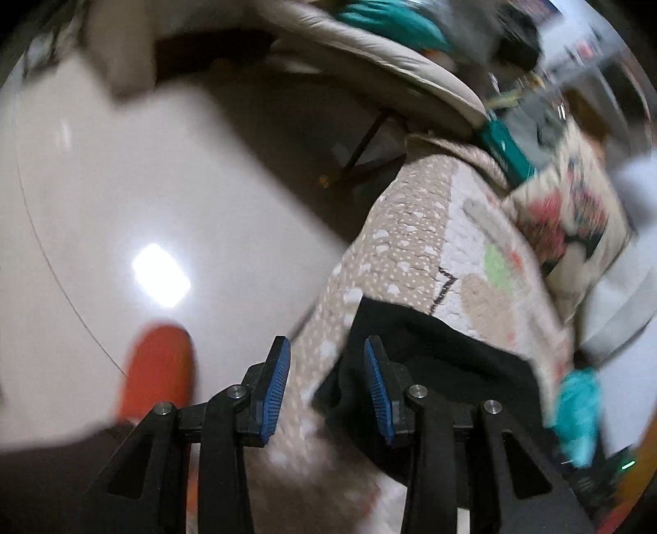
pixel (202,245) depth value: 47.0 centimeters.
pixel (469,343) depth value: 16.4 centimeters.
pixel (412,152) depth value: 45.3 centimeters.
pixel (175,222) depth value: 45.1 centimeters.
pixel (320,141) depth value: 76.3 centimeters.
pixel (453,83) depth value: 32.1 centimeters.
